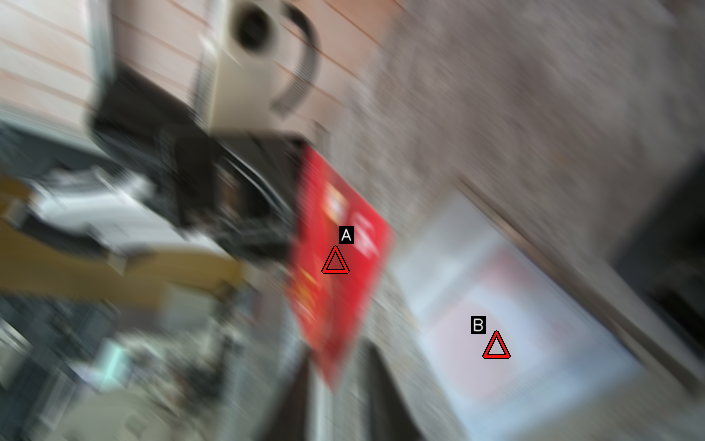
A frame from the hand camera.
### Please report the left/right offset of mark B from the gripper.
right 0.095 m

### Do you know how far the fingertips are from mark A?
0.036 m

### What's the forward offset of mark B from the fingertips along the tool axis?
0.034 m

